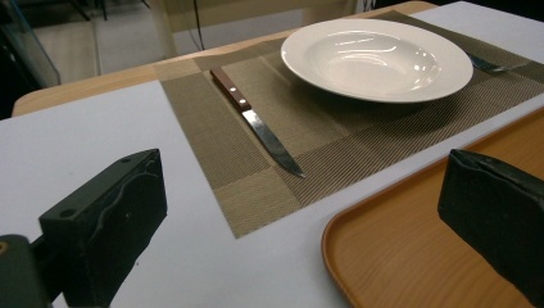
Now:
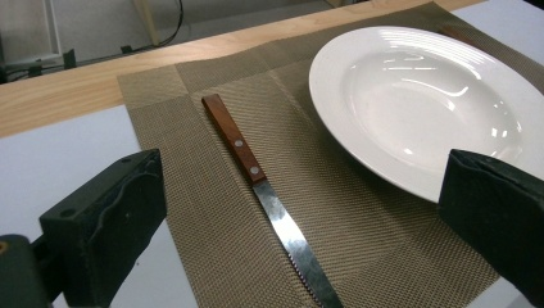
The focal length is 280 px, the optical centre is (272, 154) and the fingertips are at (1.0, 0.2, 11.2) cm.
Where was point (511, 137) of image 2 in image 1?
[427, 68]
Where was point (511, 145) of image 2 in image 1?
[429, 73]
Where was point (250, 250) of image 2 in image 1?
[238, 143]
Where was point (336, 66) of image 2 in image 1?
[302, 43]
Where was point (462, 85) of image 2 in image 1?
[392, 45]
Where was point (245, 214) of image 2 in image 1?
[236, 127]
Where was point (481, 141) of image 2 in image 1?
[408, 76]
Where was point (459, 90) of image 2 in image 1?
[390, 48]
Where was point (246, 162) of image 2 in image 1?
[237, 98]
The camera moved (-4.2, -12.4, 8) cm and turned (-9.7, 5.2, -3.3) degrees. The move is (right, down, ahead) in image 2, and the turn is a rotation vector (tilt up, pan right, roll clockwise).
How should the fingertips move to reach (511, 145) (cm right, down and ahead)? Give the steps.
Match in image 1: (429, 73)
Lens distortion: small
Without the rotation = (429, 73) rotated by (9.7, -5.2, 3.3) degrees = (411, 33)
Disparity in y = 33 - 145 = -112 px
Pixels from centre = 33 - 154 = -121 px
Depth = (focal length · move down - pixels from centre · move ahead) / disparity = (280 · (-12.4) - (-121) · 8) / (-112) = (-3472 - (-968)) / (-112) = -2504 / (-112) = 22.4 cm
Right of the camera ≈ 19.4 cm
Down from the camera ≈ -0.7 cm
From the fingertips = (right, down, depth) - fingertips = (19.4, -0.7, 22.4) - (1.0, 0.2, 11.2) = (18.4, -0.9, 11.2) cm
Would closing now pinch that exact spot? no
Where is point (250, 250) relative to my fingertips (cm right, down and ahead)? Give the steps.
Match in image 1: (238, 143)
Lens distortion: small
Without the rotation = (238, 143) rotated by (9.7, -5.2, 3.3) degrees = (213, 91)
Disparity in y = 91 - 250 = -159 px
Pixels from centre = 91 - 154 = -63 px
Depth = (focal length · move down - pixels from centre · move ahead) / disparity = (280 · (-12.4) - (-63) · 8) / (-159) = (-3472 - (-504)) / (-159) = -2968 / (-159) = 18.7 cm
Right of the camera = (x - centre x) · depth / focal length = (250 - 272) · 18.7 / 280 = -1.5 cm
Down from the camera = (y - centre y) · depth / focal length = (250 - 154) · 18.7 / 280 = 6.4 cm
From the fingertips = (right, down, depth) - fingertips = (-1.5, 6.4, 18.7) - (1.0, 0.2, 11.2) = (-2.5, 6.2, 7.5) cm
Would closing now pinch that exact spot? no
